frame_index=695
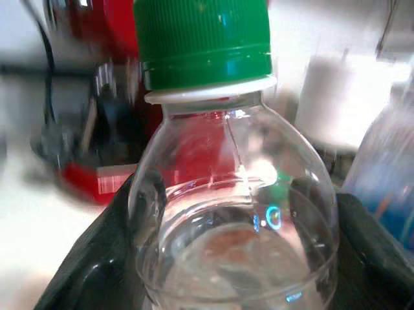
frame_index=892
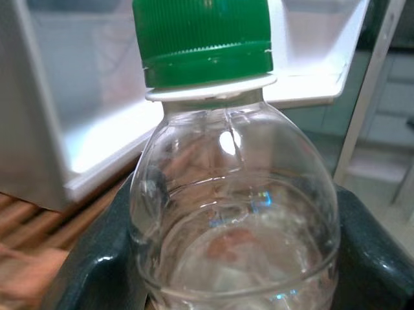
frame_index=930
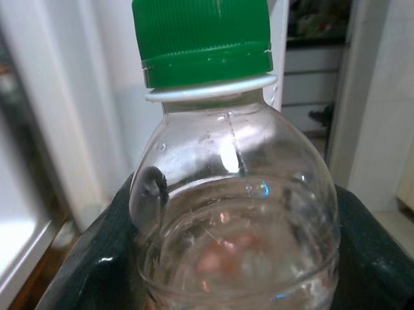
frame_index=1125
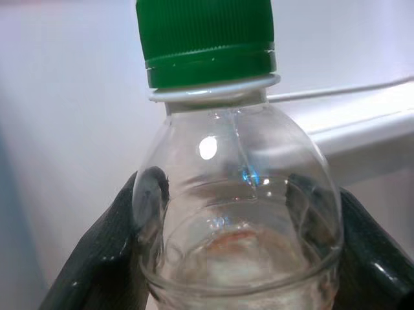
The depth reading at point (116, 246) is 6.2 cm.
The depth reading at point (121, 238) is 6.4 cm.
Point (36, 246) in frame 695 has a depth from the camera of 25.2 cm.
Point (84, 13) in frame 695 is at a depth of 26.8 cm.
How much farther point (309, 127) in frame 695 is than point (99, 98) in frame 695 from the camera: 21.0 cm.
